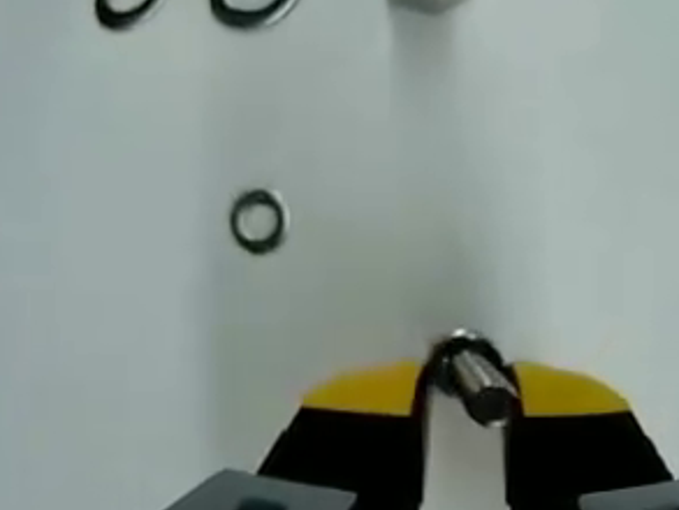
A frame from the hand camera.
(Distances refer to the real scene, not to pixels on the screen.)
The distance of the point at (263,381) from the point at (633,45) is about 0.169 meters.
The picture puts the point at (346,388) at a depth of 0.095 meters.
The point at (323,117) has a depth from the camera of 0.150 meters.
